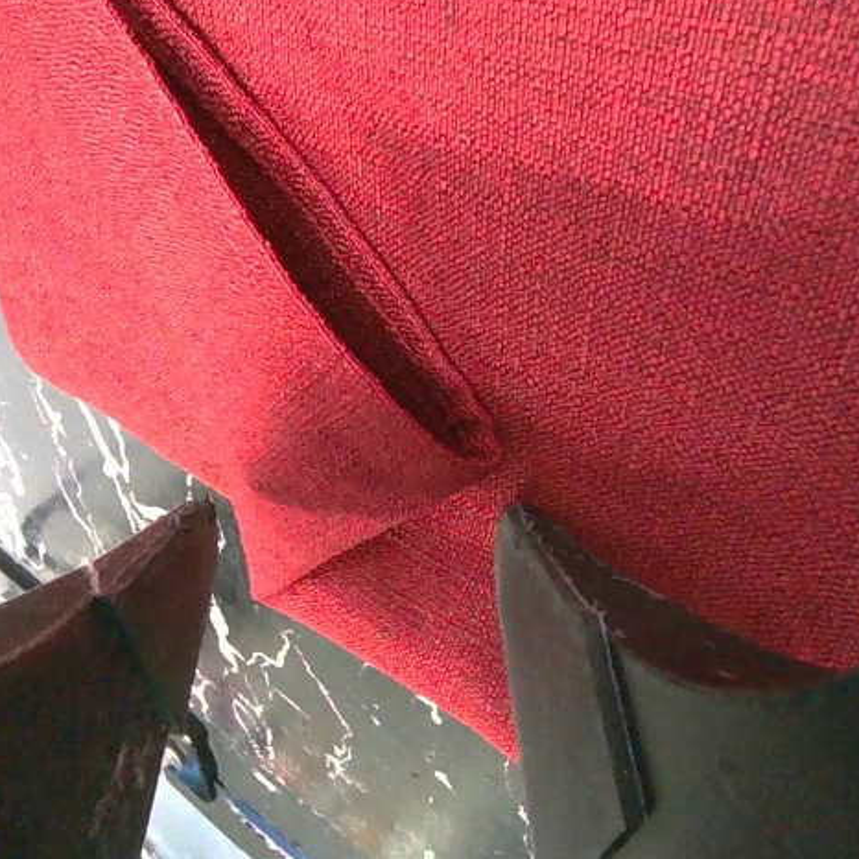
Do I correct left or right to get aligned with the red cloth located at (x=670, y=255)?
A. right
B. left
A
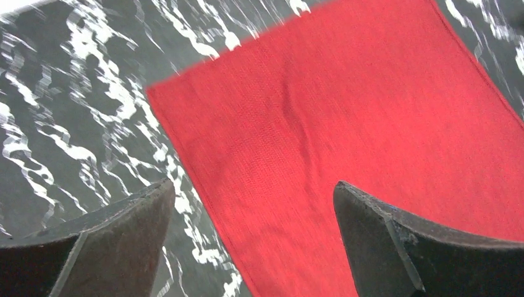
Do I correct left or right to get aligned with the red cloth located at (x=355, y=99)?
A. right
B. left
A
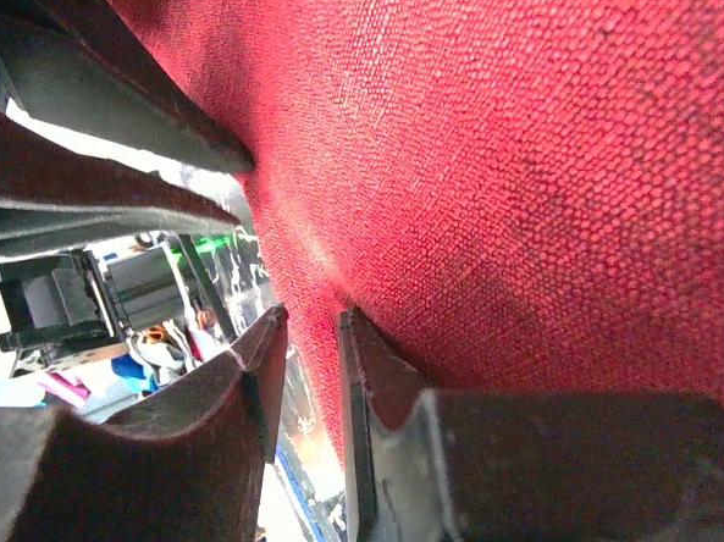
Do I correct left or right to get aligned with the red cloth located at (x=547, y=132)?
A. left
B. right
B
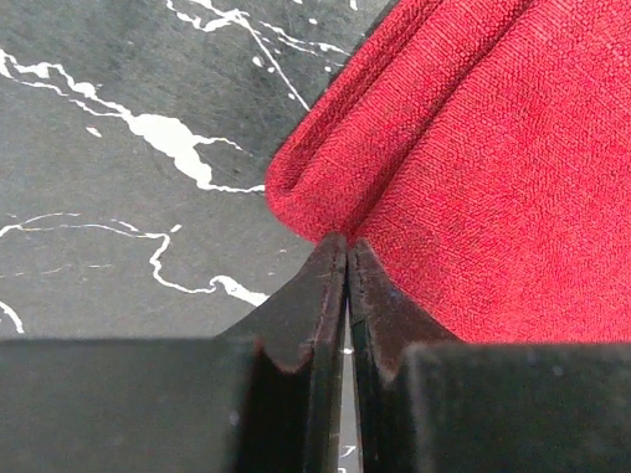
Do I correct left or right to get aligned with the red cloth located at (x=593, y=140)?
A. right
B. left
A
